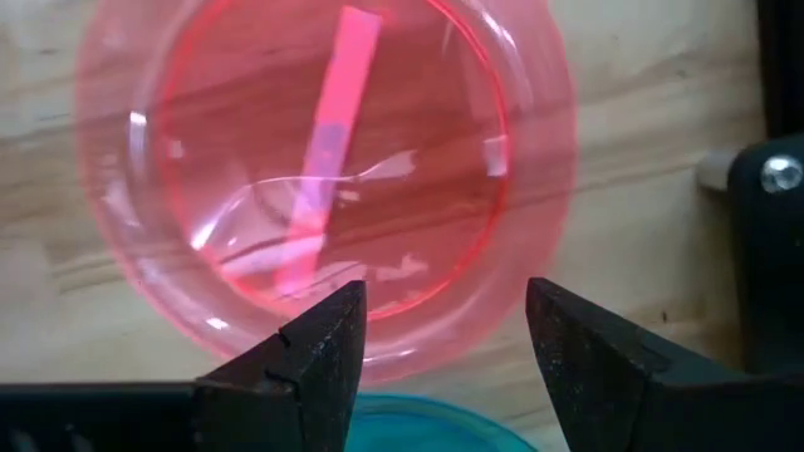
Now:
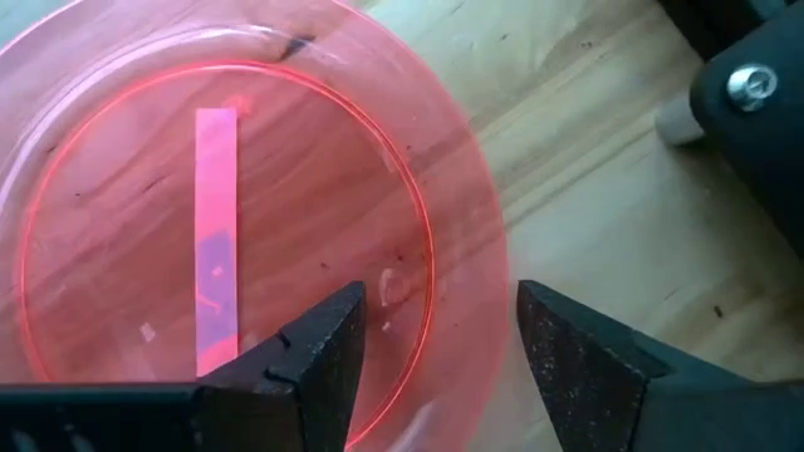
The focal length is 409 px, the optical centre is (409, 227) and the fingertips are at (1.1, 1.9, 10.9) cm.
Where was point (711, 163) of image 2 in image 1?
[721, 210]
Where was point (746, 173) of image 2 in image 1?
[739, 235]
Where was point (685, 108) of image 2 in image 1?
[725, 163]
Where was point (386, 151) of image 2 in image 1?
[493, 96]
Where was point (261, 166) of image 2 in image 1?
[386, 68]
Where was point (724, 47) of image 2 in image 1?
[783, 132]
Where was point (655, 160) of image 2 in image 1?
[681, 191]
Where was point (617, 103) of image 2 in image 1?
[676, 134]
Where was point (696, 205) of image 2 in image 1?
[692, 237]
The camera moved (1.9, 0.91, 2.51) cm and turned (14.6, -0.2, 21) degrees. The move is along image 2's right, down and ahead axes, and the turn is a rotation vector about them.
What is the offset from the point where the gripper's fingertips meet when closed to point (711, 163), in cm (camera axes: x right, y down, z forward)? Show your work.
Same point in image 1: (721, 210)
Lens distortion: small
Without the rotation = (721, 210) rotated by (-14.6, 0.2, -21) degrees = (711, 202)
Shift in y = 202 - 163 = 39 px
Pixels from centre = 202 - 227 = -25 px
Depth = (focal length × move down - pixels from centre × move ahead) / shift = (409 × 0.91 - (-25) × 2.51) / 39 = (372.19 - (-62.75)) / 39 = 434.94 / 39 = 11.2 cm
Right of the camera = (x - centre x) × depth / focal length = (711 - 409) × 11.2 / 409 = 8.3 cm
Down from the camera = (y - centre y) × depth / focal length = (163 - 227) × 11.2 / 409 = -1.8 cm
Offset = (right, down, depth) - fingertips = (8.3, -1.8, 11.2) - (1.1, 1.9, 10.9) = (7.2, -3.7, 0.3) cm
Between the fingers? no
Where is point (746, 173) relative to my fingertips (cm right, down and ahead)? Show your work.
Same point in image 1: (739, 235)
Lens distortion: small
Without the rotation = (739, 235) rotated by (-14.6, 0.2, -21) degrees = (741, 218)
Shift in y = 218 - 173 = 45 px
Pixels from centre = 218 - 227 = -9 px
Depth = (focal length × move down - pixels from centre × move ahead) / shift = (409 × 0.91 - (-9) × 2.51) / 45 = (372.19 - (-22.59)) / 45 = 394.78 / 45 = 8.8 cm
Right of the camera = (x - centre x) × depth / focal length = (746 - 409) × 8.8 / 409 = 7.3 cm
Down from the camera = (y - centre y) × depth / focal length = (173 - 227) × 8.8 / 409 = -1.2 cm
Offset = (right, down, depth) - fingertips = (7.3, -1.2, 8.8) - (1.1, 1.9, 10.9) = (6.2, -3.1, -2.1) cm
Between the fingers? no
